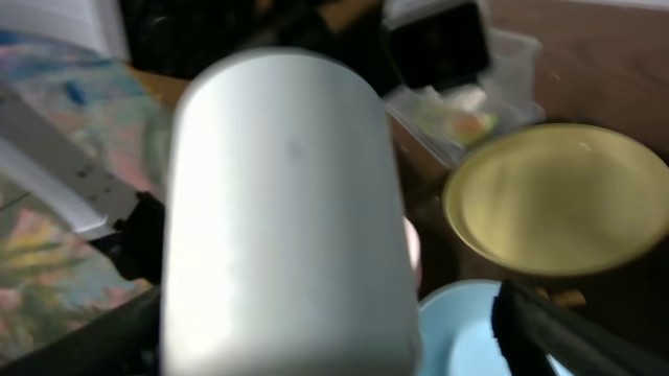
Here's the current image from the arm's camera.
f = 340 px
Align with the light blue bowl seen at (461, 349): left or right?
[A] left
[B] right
B
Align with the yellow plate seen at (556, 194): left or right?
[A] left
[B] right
B
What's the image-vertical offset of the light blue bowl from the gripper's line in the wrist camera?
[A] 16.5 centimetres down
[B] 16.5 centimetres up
A
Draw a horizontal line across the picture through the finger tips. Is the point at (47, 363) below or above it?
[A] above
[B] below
B
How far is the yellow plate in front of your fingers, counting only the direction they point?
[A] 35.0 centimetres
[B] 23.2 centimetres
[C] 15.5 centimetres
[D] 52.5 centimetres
B
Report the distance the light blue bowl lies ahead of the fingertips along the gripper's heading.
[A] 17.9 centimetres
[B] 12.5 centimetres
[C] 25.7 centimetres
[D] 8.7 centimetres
B
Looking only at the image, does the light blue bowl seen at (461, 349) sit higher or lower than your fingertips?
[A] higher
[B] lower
B
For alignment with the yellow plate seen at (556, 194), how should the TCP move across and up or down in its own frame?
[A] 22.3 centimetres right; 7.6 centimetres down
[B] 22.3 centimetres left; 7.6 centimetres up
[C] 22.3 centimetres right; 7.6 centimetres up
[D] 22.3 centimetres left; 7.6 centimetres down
A
